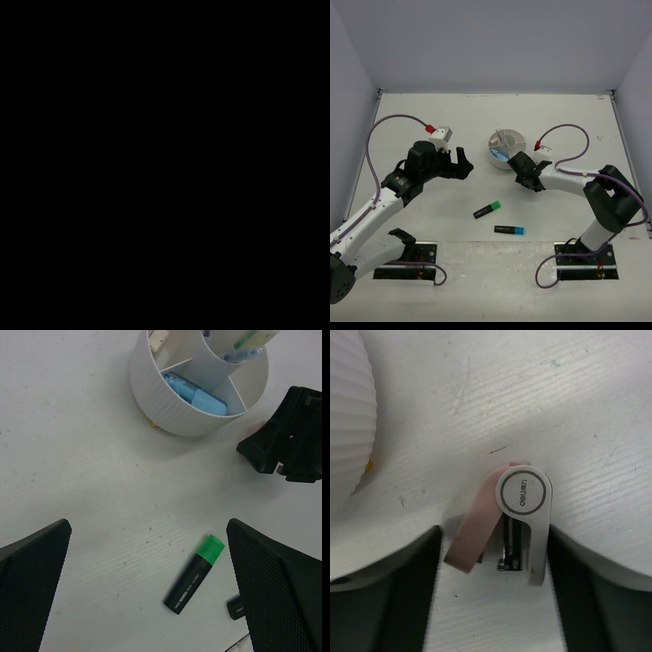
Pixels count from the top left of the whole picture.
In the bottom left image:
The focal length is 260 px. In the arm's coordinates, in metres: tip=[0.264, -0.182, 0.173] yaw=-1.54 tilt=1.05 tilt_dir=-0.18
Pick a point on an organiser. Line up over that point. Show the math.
Organiser: pixel (175, 410)
Where the gripper would land: (101, 537)
Error right in the picture ~ 0.058 m
Error up in the picture ~ 0.125 m
Picture right, in the arm's axes = (cos(yaw), sin(yaw)) = (cos(-1.54), sin(-1.54)) = (0.031, -1.000)
Picture up, in the arm's axes = (-sin(yaw), cos(yaw)) = (1.000, 0.031)
Move = error right * picture right + error up * picture up = 0.058 * (0.031, -1.000) + 0.125 * (1.000, 0.031) = (0.127, -0.054) m
Goal = tip + move = (0.264, -0.182) + (0.127, -0.054) = (0.391, -0.236) m
Distance to move = sqrt(0.127**2 + (-0.054)**2) = 0.138 m
Already lined up (within 0.02 m)? 0.138 >= 0.02, so no
